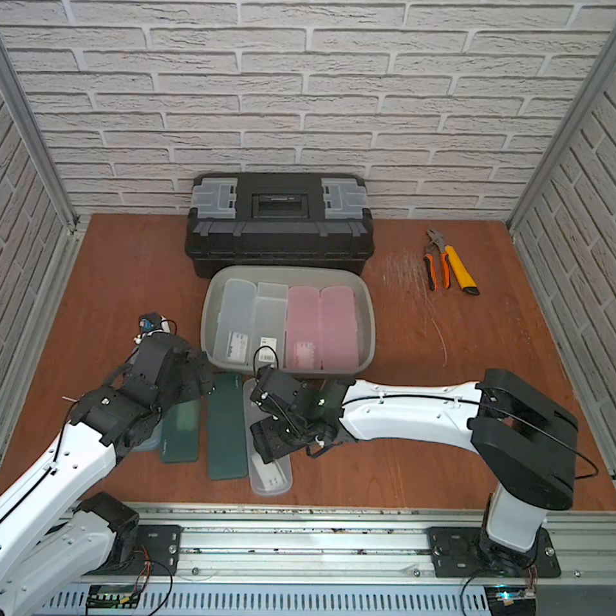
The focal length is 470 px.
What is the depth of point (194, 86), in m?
0.982
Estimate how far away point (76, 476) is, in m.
0.496
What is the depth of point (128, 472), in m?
0.836
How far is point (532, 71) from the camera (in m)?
0.956
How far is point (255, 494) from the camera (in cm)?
80.9
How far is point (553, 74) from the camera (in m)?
0.955
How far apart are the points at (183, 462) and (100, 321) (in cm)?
37.9
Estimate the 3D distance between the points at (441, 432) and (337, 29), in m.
0.742
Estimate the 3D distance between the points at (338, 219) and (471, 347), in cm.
39.9
